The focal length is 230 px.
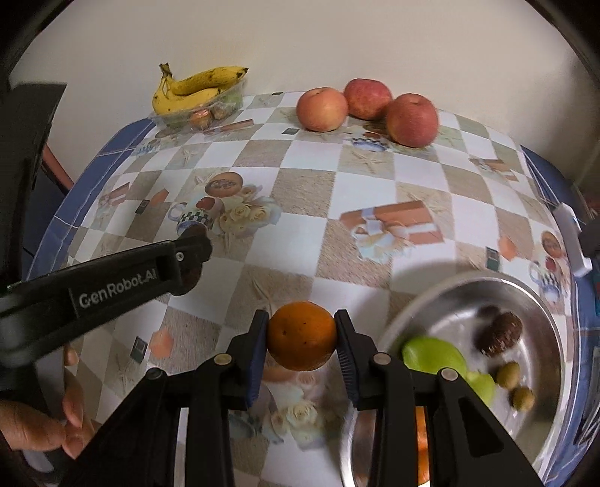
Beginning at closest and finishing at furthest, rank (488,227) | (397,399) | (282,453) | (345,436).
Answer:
(397,399)
(345,436)
(282,453)
(488,227)

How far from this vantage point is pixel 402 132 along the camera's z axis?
243mm

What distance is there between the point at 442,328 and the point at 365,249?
0.10 metres

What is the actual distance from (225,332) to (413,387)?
0.16m

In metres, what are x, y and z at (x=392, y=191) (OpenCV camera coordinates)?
(0.098, -0.070, 0.223)

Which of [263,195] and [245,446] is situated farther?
[263,195]

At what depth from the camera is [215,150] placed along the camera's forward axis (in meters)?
0.30

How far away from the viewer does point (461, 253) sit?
18.5cm

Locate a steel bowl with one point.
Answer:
(524, 306)

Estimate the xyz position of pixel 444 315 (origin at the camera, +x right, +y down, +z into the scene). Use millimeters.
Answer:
(121, 48, 159)

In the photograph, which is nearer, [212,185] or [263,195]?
[263,195]

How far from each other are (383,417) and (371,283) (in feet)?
0.47

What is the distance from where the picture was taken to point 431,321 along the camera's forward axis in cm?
15.6

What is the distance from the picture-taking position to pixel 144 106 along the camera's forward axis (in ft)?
1.43

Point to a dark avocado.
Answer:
(500, 333)

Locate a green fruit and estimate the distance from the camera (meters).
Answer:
(430, 353), 0.129 meters

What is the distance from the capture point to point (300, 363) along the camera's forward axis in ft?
0.33

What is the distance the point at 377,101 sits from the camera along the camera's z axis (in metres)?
0.27

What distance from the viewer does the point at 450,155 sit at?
0.832 feet

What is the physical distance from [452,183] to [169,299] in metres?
0.34
